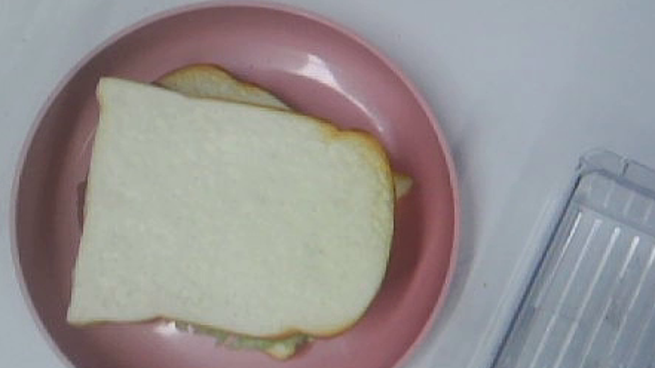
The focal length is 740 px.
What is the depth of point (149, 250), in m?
0.325
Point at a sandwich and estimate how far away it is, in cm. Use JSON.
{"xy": [232, 218], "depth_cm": 32.8}
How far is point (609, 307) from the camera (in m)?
0.380
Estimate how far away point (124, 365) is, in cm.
35.5
